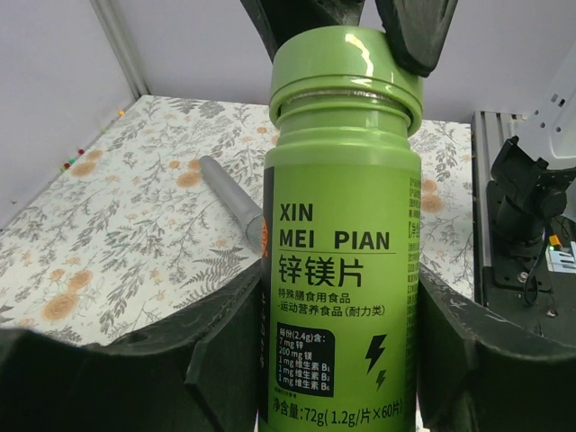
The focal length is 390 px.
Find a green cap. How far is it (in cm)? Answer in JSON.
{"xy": [336, 58], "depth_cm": 10.2}
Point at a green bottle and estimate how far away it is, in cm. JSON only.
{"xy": [341, 175], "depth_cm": 9.9}
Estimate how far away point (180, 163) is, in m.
0.69
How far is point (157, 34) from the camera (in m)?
0.78
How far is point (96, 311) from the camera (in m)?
0.49
